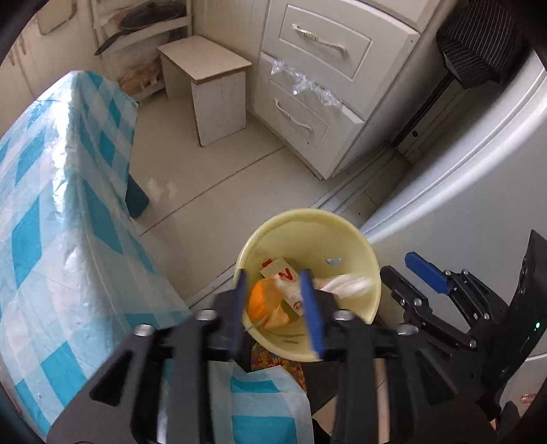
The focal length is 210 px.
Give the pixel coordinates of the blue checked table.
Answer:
(51,222)

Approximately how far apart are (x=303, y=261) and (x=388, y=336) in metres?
0.354

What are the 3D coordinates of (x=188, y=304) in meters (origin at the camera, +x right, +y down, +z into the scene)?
(-0.203, 0.202, 0.458)

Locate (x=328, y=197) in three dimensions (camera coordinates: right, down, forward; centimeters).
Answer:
(17.3, -7.4, 62.8)

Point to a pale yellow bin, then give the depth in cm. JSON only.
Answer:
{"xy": [345, 236], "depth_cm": 31.7}

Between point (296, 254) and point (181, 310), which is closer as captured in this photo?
point (181, 310)

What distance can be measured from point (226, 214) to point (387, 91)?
0.479 m

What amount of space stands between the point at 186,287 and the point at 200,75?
0.523 m

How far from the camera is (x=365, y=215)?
63.2 centimetres

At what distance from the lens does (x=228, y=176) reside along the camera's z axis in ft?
1.960

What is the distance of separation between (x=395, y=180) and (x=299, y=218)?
63.3 centimetres

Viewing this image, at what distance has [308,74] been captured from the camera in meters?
0.366

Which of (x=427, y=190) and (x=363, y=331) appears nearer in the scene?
(x=363, y=331)

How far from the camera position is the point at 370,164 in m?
0.722

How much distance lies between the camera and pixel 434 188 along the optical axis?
0.220 meters

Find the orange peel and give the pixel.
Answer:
(263, 302)

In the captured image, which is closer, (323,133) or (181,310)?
(181,310)

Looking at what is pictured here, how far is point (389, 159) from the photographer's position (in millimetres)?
760

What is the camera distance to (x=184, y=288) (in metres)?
0.469

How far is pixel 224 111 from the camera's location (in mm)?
556
